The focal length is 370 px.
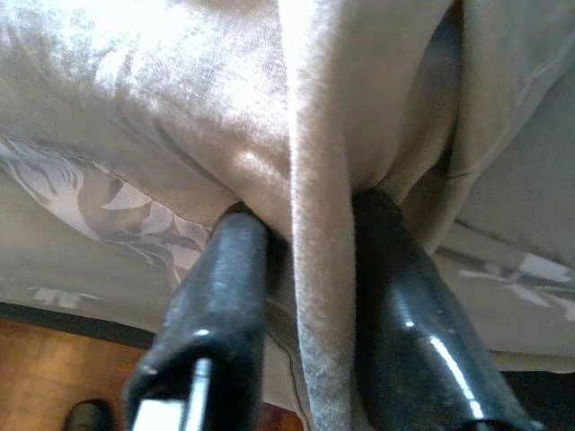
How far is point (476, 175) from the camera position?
87mm

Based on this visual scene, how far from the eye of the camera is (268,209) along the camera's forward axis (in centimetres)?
7.2

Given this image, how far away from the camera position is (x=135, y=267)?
24.6cm

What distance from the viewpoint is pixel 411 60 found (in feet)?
0.210

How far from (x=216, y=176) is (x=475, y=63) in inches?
2.31

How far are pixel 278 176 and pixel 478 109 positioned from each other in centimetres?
4.4

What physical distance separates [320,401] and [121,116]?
81 millimetres

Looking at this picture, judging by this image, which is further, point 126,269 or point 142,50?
point 126,269

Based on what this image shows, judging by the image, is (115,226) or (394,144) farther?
(115,226)

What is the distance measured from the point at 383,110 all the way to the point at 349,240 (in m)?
0.026

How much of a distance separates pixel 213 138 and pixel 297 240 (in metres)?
0.031

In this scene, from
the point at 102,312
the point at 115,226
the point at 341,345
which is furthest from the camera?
the point at 102,312

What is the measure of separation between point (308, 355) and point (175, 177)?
7.1 cm

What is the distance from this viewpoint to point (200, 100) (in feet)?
0.251

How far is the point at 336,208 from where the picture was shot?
0.059 m

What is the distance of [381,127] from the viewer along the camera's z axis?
0.069 meters

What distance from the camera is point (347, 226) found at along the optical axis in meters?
0.060

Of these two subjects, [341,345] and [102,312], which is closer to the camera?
[341,345]

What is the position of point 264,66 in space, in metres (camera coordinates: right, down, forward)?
(-0.004, -0.030, 0.072)

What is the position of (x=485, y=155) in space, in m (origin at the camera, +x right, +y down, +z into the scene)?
(0.046, -0.014, 0.083)

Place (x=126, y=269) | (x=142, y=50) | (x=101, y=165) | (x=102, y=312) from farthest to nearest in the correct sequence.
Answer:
(x=102, y=312), (x=126, y=269), (x=101, y=165), (x=142, y=50)

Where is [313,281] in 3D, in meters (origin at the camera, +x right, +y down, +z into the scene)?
(0.004, 0.011, 0.060)

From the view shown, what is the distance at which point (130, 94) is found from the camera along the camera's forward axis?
0.282 ft
